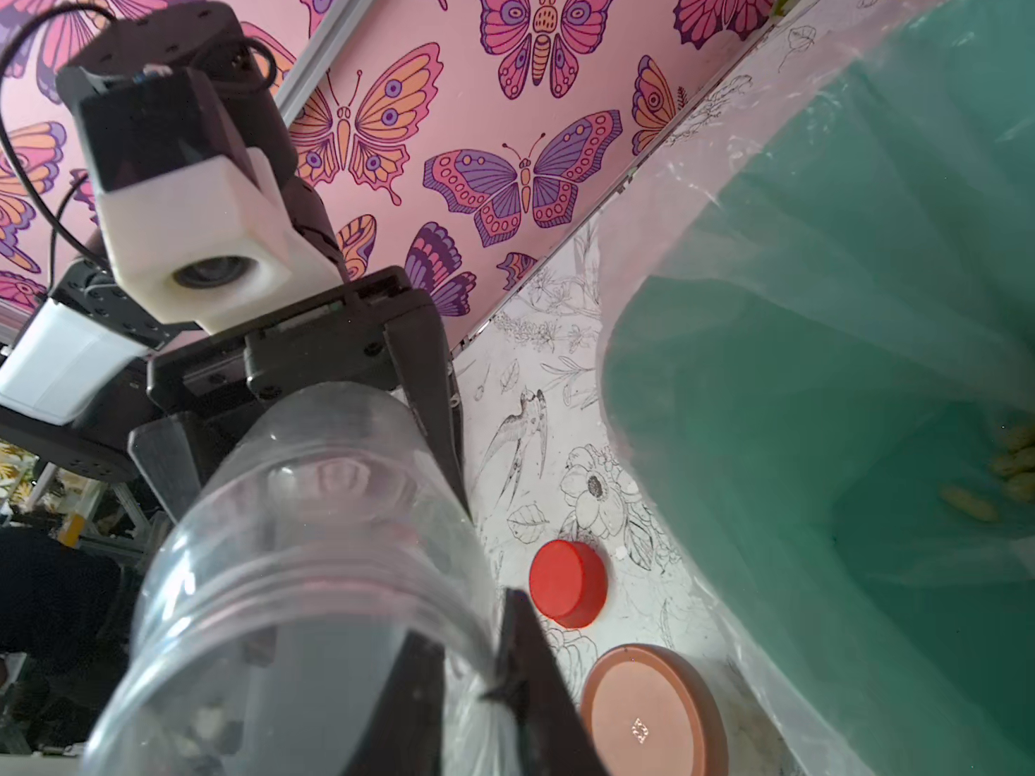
Question: Seen from the wrist camera, is moving the red lid located at (566, 566) toward the teal bin located at (872, 304) a move to the right or to the left? Answer in JSON.
Answer: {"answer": "right"}

Question: With the teal bin located at (872, 304) as the fixed target, is the red lid located at (566, 566) moved down or up in the image? Answer in JSON.
Answer: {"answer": "up"}

Question: Would carrying the red lid located at (566, 566) to the brown lid located at (650, 713) move it farther from the camera or closer to the camera? Answer in JSON.
Answer: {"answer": "closer"}

Question: Across the image, toward the teal bin located at (872, 304), which way does the brown lid located at (650, 713) need to go? Left or right? Answer in JSON.
Answer: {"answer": "right"}

